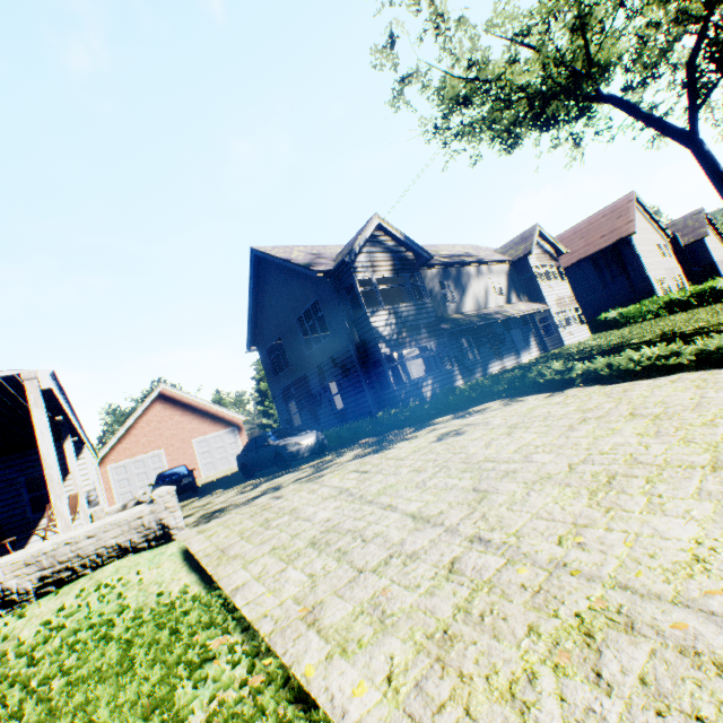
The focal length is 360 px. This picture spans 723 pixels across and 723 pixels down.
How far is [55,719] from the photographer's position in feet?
9.98

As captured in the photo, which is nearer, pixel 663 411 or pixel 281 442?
pixel 663 411

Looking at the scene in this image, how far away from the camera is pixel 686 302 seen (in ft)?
83.1

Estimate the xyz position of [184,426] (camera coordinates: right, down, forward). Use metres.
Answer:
(-13.72, 5.04, 28.06)

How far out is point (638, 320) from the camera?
27.6 m

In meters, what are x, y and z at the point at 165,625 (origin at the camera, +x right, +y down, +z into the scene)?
(-2.15, 2.89, 3.97)

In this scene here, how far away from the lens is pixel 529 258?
968 inches

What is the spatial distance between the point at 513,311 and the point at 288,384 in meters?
14.2

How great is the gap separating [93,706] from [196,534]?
3.86m

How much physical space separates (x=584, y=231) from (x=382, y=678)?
140ft

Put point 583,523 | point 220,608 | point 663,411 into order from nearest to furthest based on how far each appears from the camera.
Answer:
point 583,523 < point 220,608 < point 663,411

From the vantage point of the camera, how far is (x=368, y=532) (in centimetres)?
464

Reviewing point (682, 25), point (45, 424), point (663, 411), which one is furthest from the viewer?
point (682, 25)

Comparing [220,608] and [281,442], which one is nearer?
[220,608]

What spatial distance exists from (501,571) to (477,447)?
407 cm

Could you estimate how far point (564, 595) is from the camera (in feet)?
8.62

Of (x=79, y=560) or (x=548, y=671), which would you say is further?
(x=79, y=560)

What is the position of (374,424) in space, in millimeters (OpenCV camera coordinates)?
(530, 2560, 14758)

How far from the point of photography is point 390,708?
2141mm

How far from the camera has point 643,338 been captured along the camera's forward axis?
15.1 m

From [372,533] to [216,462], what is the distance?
2726cm

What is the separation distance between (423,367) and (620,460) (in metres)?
21.1

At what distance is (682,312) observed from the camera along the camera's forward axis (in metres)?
24.8
